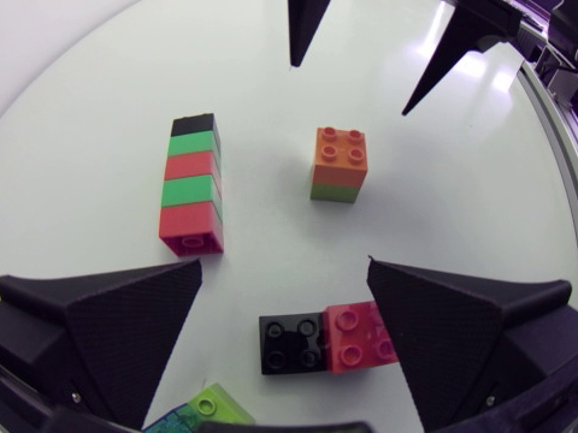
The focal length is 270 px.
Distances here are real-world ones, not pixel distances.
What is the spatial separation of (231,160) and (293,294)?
0.357 ft

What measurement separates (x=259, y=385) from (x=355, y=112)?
0.23 meters

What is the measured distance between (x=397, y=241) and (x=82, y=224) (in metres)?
0.23

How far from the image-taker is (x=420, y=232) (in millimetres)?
175

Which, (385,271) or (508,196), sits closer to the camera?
(385,271)

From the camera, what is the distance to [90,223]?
0.566 ft

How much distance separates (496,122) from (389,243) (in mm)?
230

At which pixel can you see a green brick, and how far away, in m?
(199, 409), 0.104 m

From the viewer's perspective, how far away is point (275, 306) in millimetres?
153

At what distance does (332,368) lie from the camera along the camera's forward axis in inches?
4.09

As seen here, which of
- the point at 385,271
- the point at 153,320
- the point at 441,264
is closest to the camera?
the point at 153,320

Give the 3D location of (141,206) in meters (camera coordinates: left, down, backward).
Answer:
(0.108, -0.006, -0.181)

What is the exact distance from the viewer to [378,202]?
0.610 feet

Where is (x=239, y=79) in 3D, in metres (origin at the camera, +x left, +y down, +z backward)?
(0.051, -0.139, -0.252)

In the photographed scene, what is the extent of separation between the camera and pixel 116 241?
167mm

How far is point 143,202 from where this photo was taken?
0.599ft

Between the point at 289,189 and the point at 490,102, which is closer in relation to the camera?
the point at 289,189

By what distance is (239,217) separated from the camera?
0.587ft
